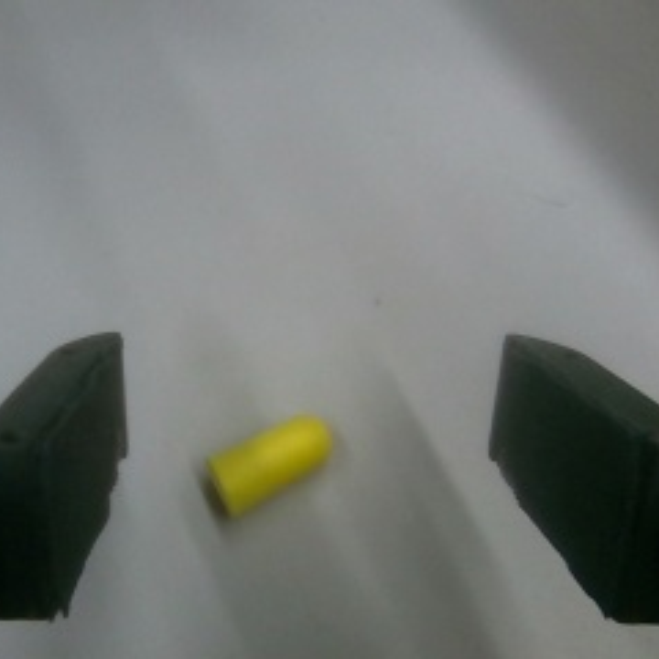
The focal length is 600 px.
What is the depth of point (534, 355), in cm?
8.7
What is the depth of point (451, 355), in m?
0.13
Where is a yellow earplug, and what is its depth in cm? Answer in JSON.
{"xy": [264, 462], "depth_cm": 11.1}
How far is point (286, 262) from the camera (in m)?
0.14
